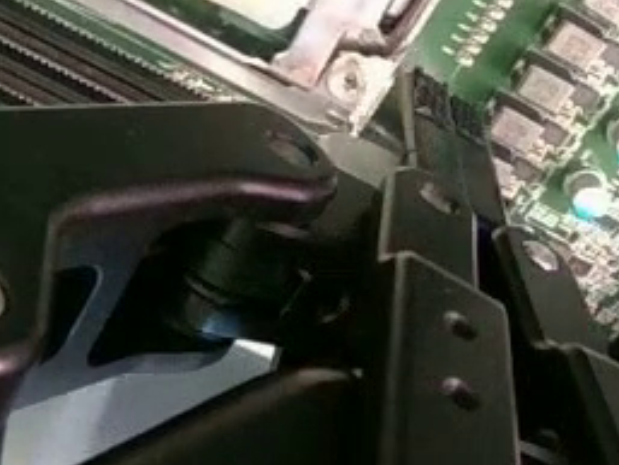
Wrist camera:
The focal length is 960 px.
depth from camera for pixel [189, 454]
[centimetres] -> approx. 7.7 cm
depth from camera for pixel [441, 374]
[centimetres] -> approx. 9.0 cm
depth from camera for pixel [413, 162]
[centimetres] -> approx. 14.5 cm
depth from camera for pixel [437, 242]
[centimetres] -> approx. 12.0 cm
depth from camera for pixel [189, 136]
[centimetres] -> approx. 11.2 cm
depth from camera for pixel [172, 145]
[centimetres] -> approx. 10.9 cm
